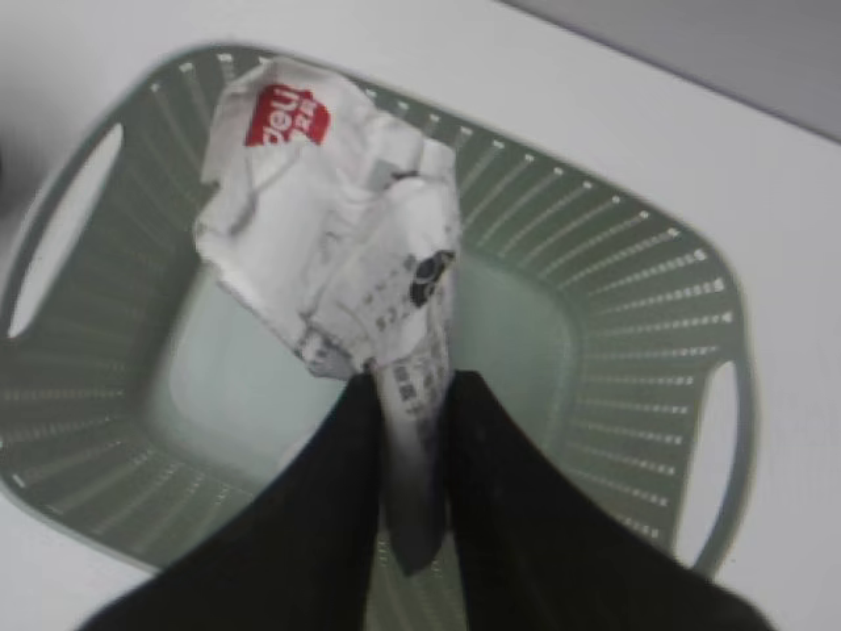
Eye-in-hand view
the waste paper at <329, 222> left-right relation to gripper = left
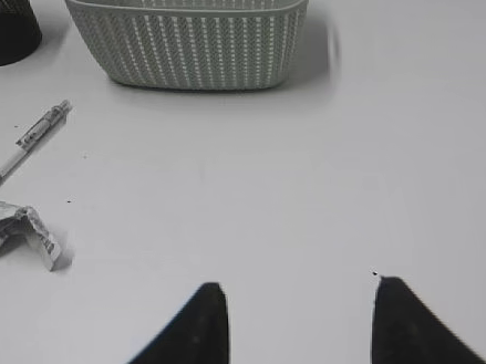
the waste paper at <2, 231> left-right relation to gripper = left
